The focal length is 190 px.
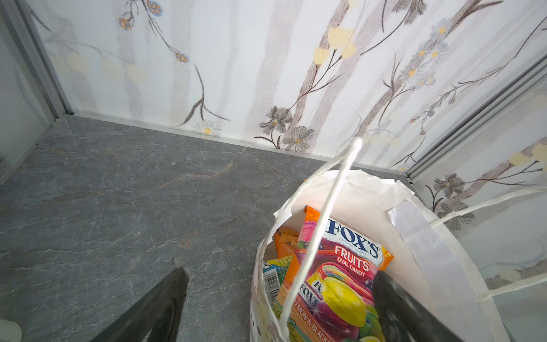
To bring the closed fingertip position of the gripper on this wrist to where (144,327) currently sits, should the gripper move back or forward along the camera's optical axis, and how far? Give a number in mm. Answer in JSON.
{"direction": "back", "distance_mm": 28}

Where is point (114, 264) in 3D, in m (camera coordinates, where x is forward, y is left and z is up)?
(0.296, 0.257, -0.139)

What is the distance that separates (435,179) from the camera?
2.616 ft

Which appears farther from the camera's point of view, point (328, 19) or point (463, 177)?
point (463, 177)

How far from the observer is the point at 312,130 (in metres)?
0.621

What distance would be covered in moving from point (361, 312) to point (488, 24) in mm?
713

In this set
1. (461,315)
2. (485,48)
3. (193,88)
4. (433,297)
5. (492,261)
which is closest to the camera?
(461,315)

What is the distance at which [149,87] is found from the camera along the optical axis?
444 mm

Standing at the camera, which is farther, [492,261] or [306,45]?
[492,261]

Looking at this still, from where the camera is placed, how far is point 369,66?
506 millimetres

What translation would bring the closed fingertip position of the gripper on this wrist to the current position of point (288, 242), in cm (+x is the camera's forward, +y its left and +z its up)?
(19.8, -1.4, -5.5)

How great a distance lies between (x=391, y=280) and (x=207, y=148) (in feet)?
1.628

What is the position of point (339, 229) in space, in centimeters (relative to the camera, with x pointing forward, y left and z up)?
(25.3, -7.9, -7.4)

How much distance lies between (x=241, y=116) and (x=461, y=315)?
1.748ft

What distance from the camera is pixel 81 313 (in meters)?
0.255

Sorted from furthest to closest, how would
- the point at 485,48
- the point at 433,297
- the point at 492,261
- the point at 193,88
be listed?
the point at 492,261 > the point at 485,48 > the point at 193,88 > the point at 433,297

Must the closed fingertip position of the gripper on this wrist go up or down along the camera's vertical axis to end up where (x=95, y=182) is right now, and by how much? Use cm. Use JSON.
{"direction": "up", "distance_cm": 2.8}

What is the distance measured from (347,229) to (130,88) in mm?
534

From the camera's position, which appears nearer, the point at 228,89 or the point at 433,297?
the point at 433,297

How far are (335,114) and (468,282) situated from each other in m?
0.492

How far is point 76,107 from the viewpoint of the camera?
1.457 ft

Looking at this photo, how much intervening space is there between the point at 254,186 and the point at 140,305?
41.9 centimetres

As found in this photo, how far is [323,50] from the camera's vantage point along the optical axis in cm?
45.7

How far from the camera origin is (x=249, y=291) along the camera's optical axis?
1.124ft

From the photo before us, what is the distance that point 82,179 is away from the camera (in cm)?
35.1

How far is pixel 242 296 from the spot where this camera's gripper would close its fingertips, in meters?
0.294

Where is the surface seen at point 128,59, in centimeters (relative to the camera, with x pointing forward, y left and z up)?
(39.8, 31.7, 21.5)
